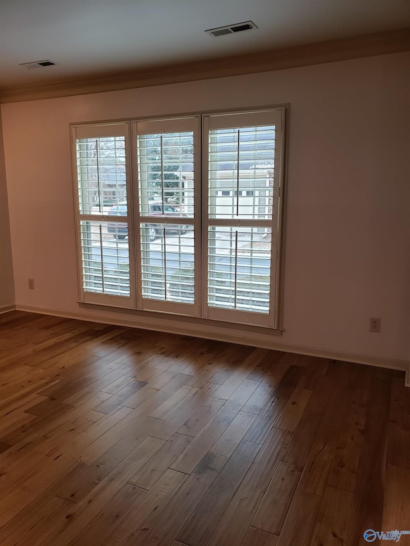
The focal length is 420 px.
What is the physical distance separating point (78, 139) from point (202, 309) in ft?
7.04

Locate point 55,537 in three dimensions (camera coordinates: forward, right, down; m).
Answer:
(1.69, -0.60, 1.06)

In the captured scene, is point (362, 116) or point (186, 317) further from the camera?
point (186, 317)

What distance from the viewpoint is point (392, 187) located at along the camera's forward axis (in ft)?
10.3

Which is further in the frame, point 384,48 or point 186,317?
point 186,317

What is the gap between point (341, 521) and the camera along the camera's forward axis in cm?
178

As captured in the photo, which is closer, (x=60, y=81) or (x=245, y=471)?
(x=245, y=471)

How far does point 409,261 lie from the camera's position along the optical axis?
3.16 metres

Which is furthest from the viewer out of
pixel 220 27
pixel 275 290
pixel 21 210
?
pixel 21 210

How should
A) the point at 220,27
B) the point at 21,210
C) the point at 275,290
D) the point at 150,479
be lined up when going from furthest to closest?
the point at 21,210
the point at 275,290
the point at 220,27
the point at 150,479

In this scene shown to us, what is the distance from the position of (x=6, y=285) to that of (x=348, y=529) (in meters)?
4.45

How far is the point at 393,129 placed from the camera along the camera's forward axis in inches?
122

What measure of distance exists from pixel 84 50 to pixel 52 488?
3105 millimetres

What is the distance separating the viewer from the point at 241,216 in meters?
3.64

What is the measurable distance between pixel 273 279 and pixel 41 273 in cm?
275

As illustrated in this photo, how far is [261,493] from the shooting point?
1947 millimetres

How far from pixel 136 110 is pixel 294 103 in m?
1.50

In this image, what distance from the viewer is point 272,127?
135 inches

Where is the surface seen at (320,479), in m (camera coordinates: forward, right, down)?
(2.05, 0.56, 1.00)

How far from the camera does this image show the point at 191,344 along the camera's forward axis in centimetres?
388

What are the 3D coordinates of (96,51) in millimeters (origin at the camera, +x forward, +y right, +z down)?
(3385, -868, -1773)

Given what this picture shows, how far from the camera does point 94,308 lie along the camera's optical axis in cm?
457

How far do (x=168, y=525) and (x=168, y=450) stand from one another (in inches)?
20.7
